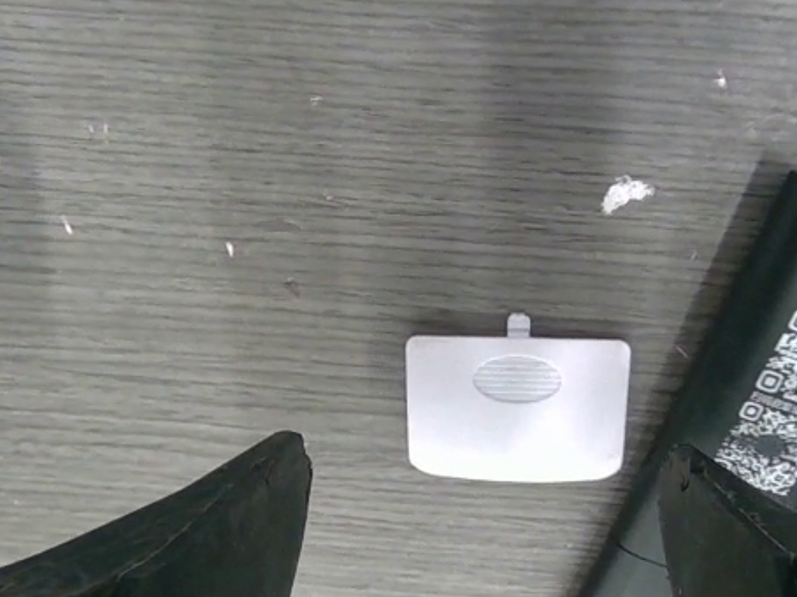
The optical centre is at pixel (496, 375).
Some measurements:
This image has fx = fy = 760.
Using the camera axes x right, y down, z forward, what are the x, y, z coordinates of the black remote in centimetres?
5.8, 1.1, 15.7
